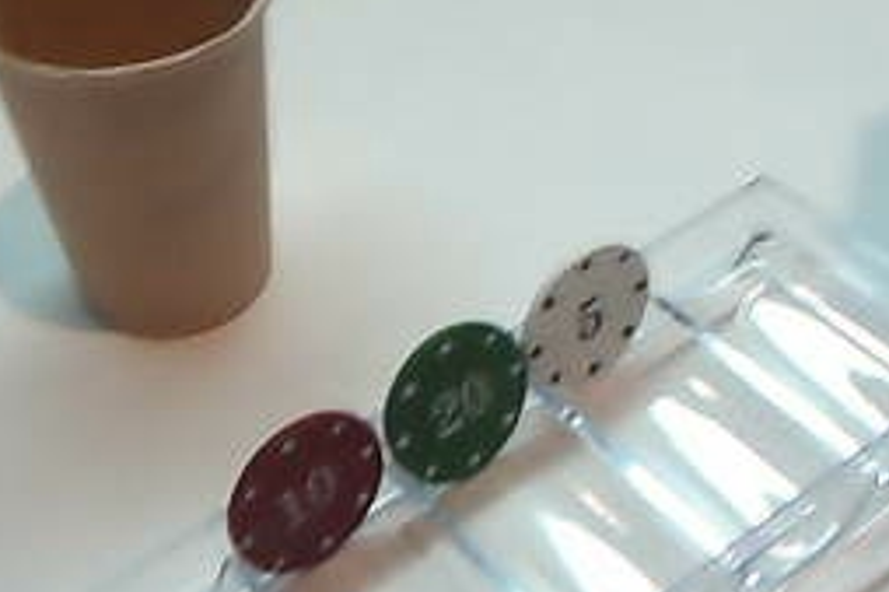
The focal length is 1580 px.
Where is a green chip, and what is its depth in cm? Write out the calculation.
Location: (456, 394)
Endpoints: (397, 460), (513, 344)
Apparent span = sqrt((513 - 397)^2 + (460 - 344)^2) = 164 px
Real span: about 3.7 cm
Distance from the camera = focal length * real span / apparent span = 1580 * 3.7 / 164 = 35.6 cm
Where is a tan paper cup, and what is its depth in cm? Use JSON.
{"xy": [113, 15], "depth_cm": 41.1}
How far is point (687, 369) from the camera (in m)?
0.380
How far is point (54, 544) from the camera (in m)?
0.358
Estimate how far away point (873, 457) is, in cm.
35.0
